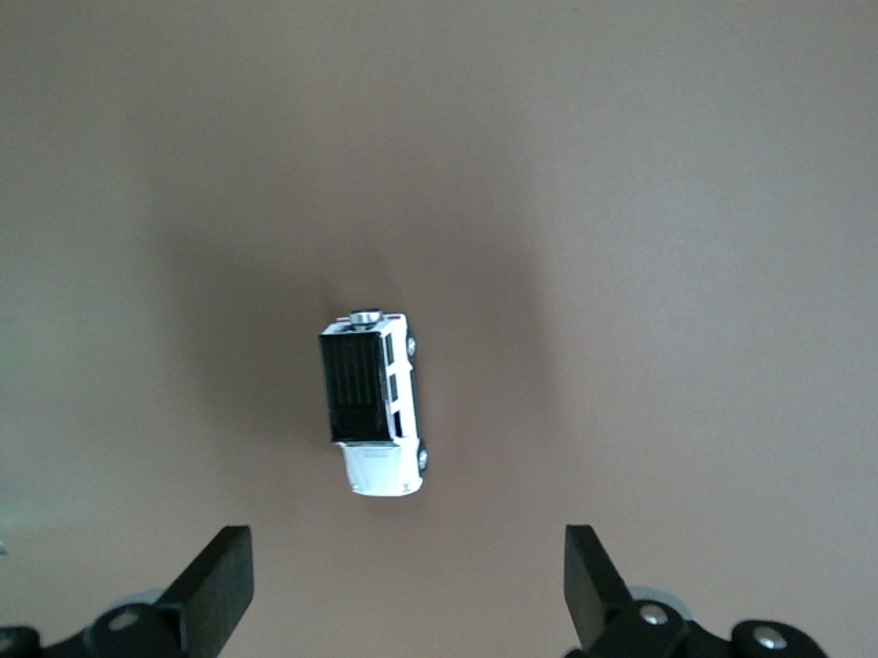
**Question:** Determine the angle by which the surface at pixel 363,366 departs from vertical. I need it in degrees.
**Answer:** approximately 87 deg

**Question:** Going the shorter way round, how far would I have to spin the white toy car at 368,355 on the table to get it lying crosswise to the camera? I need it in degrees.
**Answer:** approximately 84 deg

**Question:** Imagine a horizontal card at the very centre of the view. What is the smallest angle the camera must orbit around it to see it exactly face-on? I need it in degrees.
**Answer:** approximately 16 deg

